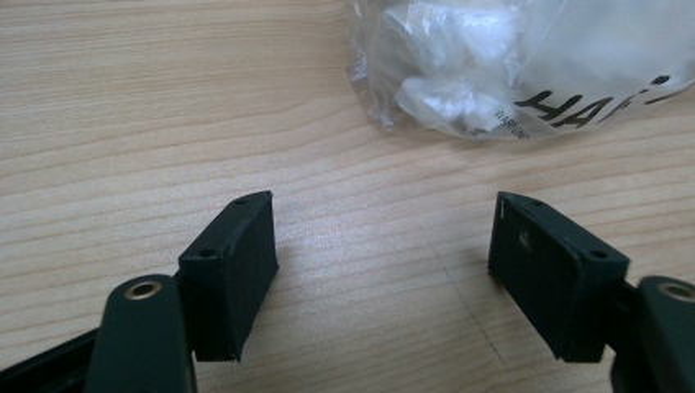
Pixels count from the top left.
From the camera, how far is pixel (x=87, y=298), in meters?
0.101 meters
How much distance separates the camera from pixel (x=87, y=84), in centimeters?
14.5 centimeters
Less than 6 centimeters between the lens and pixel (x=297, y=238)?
no
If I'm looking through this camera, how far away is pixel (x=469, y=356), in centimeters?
9.4 centimeters
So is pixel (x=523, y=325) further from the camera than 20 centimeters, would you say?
no
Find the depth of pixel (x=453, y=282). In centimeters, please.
10.4 centimeters
